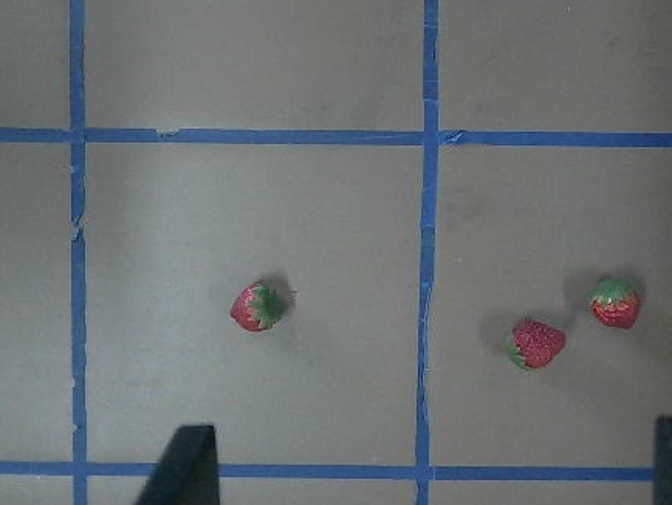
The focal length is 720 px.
I want to know the distance between the gripper fingertips and the strawberry seen at (534, 343). Report lengths in mm.
Answer:
Around 334mm
